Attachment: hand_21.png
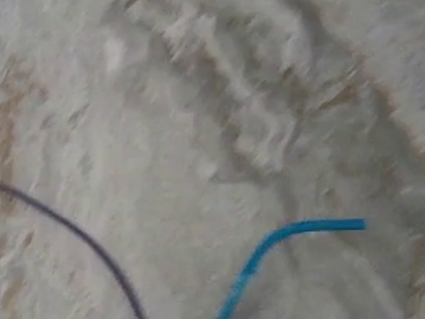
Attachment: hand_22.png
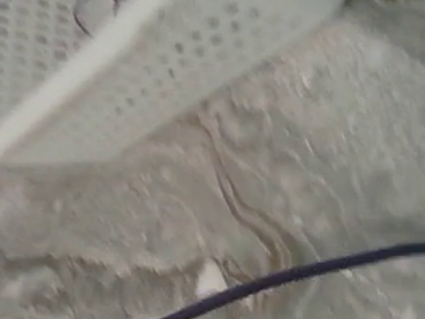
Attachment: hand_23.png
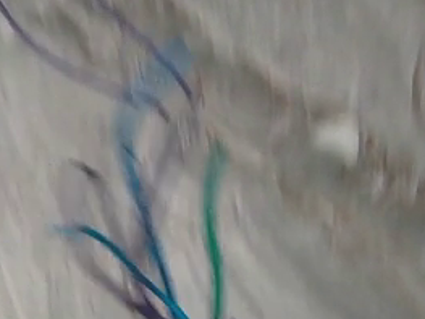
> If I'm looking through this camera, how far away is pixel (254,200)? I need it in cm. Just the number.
27.3
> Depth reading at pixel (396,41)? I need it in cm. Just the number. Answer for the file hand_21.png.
24.3
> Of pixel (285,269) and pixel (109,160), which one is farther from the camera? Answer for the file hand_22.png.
pixel (109,160)
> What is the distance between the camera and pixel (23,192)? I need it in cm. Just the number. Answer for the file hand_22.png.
50.4
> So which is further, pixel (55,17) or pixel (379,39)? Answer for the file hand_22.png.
pixel (55,17)
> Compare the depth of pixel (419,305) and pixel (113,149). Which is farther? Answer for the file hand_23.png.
pixel (113,149)
